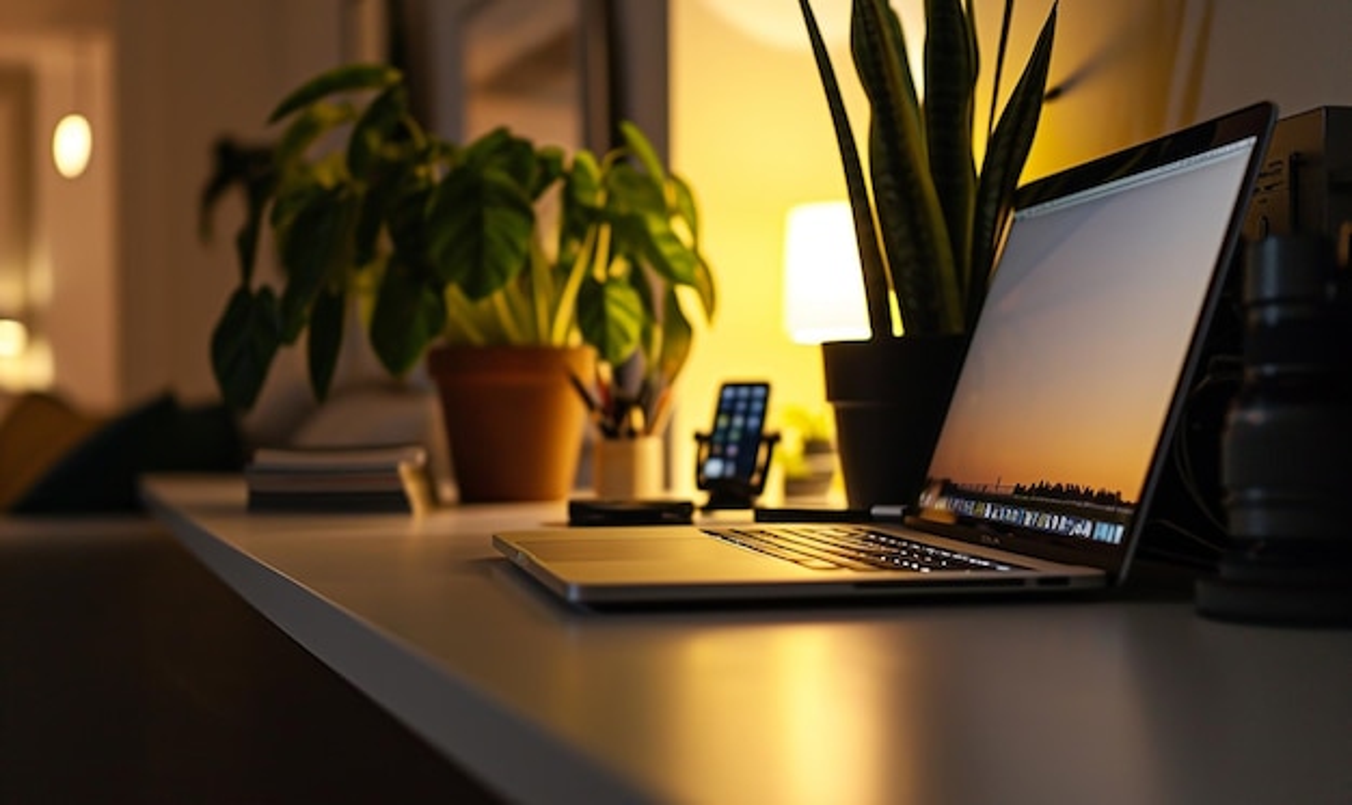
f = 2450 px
Query: If I'm looking through this camera, how far away is the book at pixel <340, 480> in m? Tell me briefly.
Result: Its depth is about 2.27 meters.
Query: Quick check: how far is the book at pixel <340, 480> from the black plant pot at pixel <888, 411> in m? Tell me briefly.
Result: Looks like 0.61 meters.
Query: Identify the one closer to the camera: the spot at <312, 212> or the spot at <1057, 255>. Tell me briefly.
Result: The spot at <1057, 255>, it seems.
